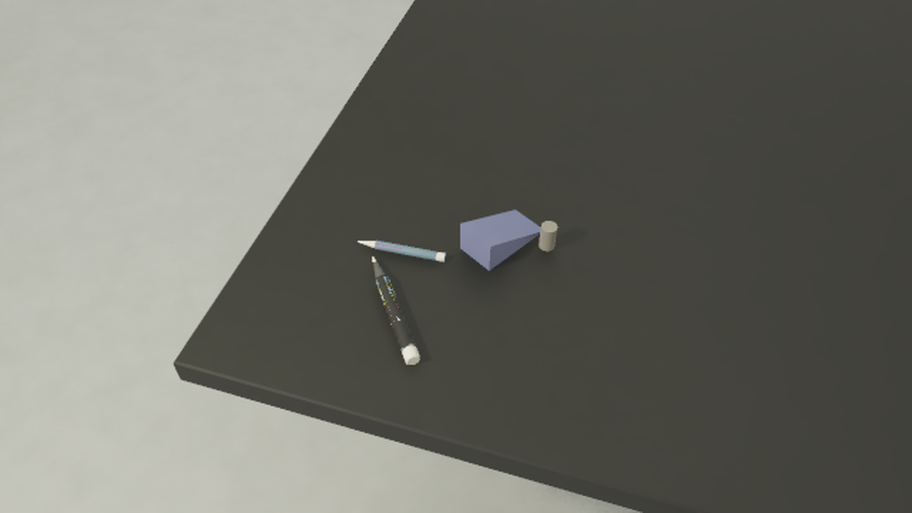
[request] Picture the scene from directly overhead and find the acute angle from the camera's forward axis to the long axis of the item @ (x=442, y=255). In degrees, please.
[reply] Approximately 77°.
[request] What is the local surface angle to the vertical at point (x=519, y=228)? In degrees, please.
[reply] Approximately 66°.
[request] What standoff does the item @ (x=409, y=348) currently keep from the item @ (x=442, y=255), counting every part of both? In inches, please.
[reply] Approximately 0.5 in.
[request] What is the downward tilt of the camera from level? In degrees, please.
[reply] Approximately 48°.
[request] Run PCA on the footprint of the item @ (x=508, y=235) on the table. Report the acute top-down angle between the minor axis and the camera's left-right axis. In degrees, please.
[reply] Approximately 46°.
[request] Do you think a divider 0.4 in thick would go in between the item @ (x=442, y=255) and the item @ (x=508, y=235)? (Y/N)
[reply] Y.
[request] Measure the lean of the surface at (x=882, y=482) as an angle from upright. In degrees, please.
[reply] Approximately 90°.
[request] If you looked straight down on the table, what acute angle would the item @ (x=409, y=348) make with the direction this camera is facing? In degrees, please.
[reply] Approximately 20°.
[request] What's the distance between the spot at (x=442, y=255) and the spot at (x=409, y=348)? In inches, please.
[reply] Approximately 4.5 in.
